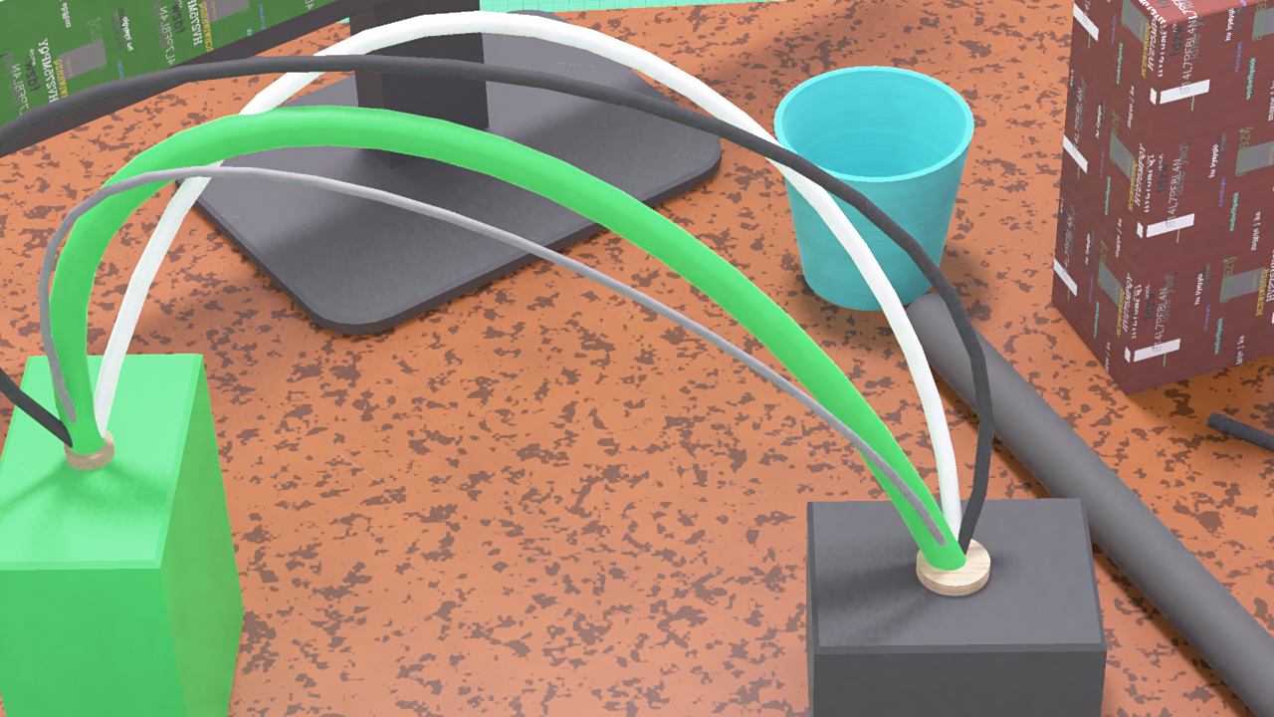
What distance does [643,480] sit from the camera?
1.214m

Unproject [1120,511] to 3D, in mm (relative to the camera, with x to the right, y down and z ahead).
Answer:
(190, 60, 1154)

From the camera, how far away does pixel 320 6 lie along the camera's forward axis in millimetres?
1281

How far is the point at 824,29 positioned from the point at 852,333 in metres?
0.239

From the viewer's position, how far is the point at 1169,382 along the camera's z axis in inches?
49.18

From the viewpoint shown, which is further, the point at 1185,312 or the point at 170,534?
the point at 1185,312

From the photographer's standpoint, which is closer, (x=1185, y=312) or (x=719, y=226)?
(x=1185, y=312)

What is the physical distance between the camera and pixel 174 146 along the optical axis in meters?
0.966

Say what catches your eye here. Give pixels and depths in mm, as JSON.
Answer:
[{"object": "cup", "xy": [876, 142], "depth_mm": 1315}]

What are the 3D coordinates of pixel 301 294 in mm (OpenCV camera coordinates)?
(-149, -28, 1301)

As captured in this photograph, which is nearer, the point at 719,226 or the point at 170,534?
the point at 170,534

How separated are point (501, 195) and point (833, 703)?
1.261ft

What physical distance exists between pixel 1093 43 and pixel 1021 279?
0.500ft

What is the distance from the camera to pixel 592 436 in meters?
1.236

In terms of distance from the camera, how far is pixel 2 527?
39.50 inches

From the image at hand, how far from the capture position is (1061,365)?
126.2cm

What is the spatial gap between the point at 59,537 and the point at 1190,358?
50.0 centimetres

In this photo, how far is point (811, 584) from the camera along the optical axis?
106.0 cm
